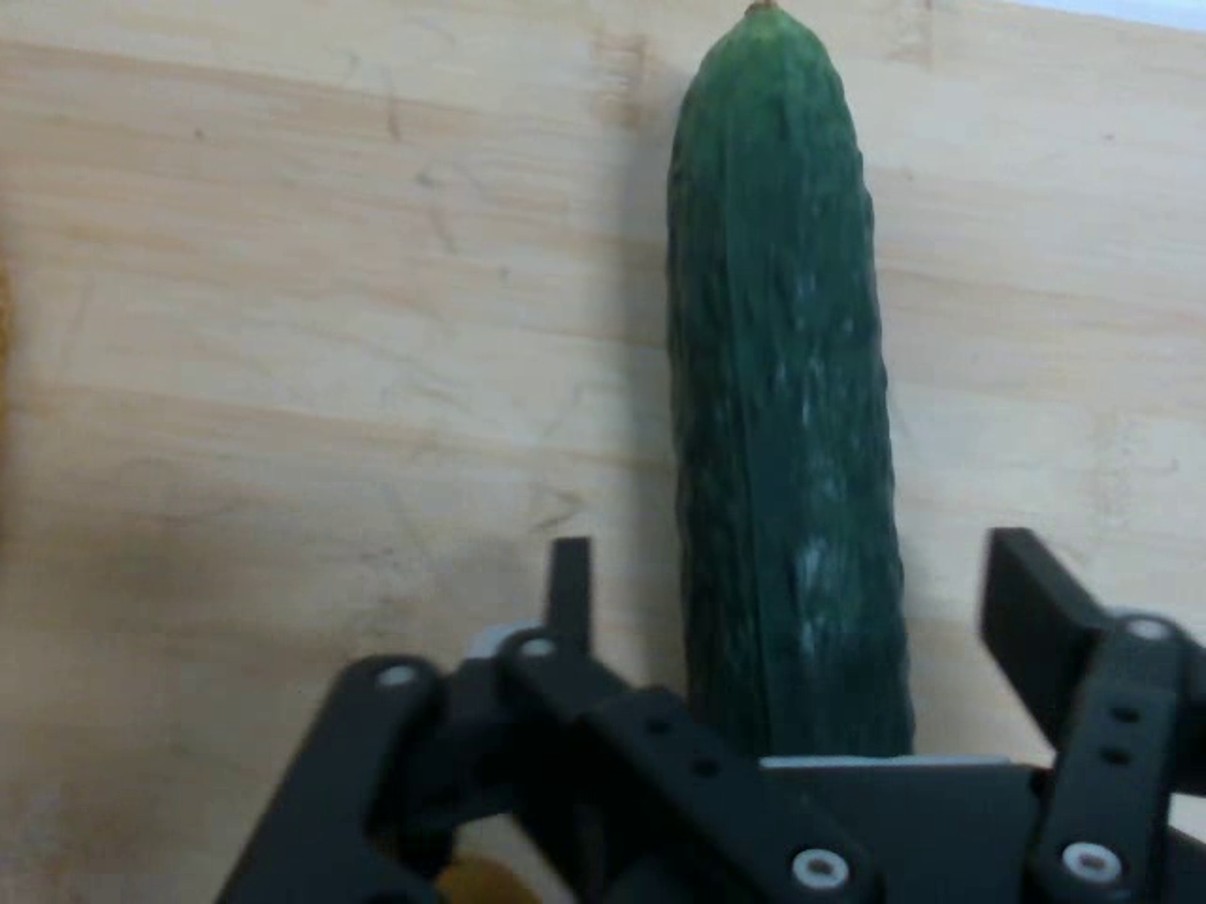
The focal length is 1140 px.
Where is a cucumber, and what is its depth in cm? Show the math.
Position in the image: (794, 575)
Edges: (673, 390), (884, 375)
Apparent size = √((884 - 673)² + (390 - 375)²) = 212 px
Physical size ≈ 3.7 cm
Depth = focal length × physical size / apparent size = 1140 × 3.7 / 212 = 19.9 cm
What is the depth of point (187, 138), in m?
0.24
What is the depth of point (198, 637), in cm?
21.4
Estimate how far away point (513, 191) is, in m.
0.25
